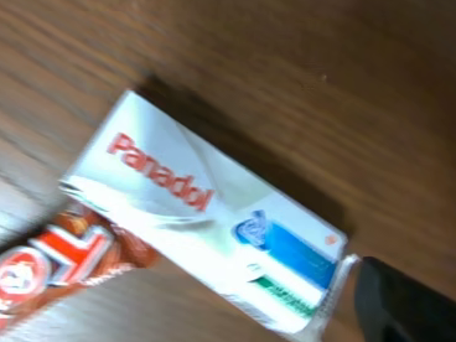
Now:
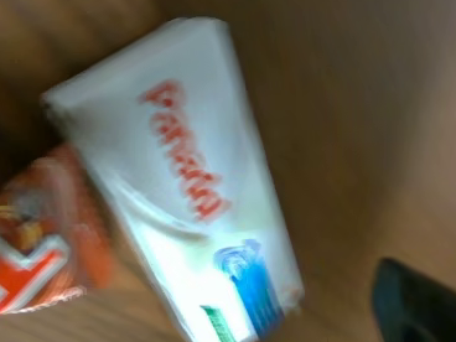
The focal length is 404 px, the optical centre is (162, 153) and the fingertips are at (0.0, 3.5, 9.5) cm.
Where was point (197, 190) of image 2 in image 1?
[181, 192]
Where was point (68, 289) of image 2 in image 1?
[118, 264]
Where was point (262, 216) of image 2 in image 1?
[254, 190]
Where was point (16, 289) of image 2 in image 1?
[80, 262]
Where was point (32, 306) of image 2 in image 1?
[96, 276]
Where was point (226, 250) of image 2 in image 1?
[240, 226]
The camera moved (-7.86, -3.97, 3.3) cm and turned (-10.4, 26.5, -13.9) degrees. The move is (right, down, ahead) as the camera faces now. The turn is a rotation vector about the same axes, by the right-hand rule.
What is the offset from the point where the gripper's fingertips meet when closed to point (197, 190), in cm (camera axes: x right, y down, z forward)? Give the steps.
Same point in image 1: (181, 192)
Lens distortion: small
Corrected for the turn = (181, 192) rotated by (10.4, -26.5, 13.9) degrees = (-16, 97)
Shift in x = -16 − 197 = -213 px
Pixels from centre = -16 − 162 = -178 px
Depth = (focal length × move right − pixels from centre × move ahead) / shift = (404 × (-7.86) − (-178) × 3.3) / (-213) = (-3175.44 − (-587.4)) / (-213) = -2588.04 / (-213) = 12.2 cm
Right of the camera = (x − centre x) × depth / focal length = (197 − 162) × 12.2 / 404 = 1.1 cm
Down from the camera = (y − centre y) × depth / focal length = (190 − 153) × 12.2 / 404 = 1.1 cm
From the fingertips = (right, down, depth) − fingertips = (1.1, 1.1, 12.2) − (0.0, 3.5, 9.5) = (1.1, -2.4, 2.7) cm
Between the fingers? no
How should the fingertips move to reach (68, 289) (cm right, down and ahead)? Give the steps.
Same point in image 1: (118, 264)
Lens distortion: small
Corrected for the turn = (118, 264) rotated by (10.4, -26.5, 13.9) degrees = (-113, 160)
Shift in x = -113 − 68 = -181 px
Pixels from centre = -113 − 162 = -275 px
Depth = (focal length × move right − pixels from centre × move ahead) / shift = (404 × (-7.86) − (-275) × 3.3) / (-181) = (-3175.44 − (-907.5)) / (-181) = -2267.94 / (-181) = 12.5 cm
Right of the camera = (x − centre x) × depth / focal length = (68 − 162) × 12.5 / 404 = -2.9 cm
Down from the camera = (y − centre y) × depth / focal length = (289 − 153) × 12.5 / 404 = 4.2 cm
From the fingertips = (right, down, depth) − fingertips = (-2.9, 4.2, 12.5) − (0.0, 3.5, 9.5) = (-2.9, 0.7, 3.0) cm
Between the fingers? no
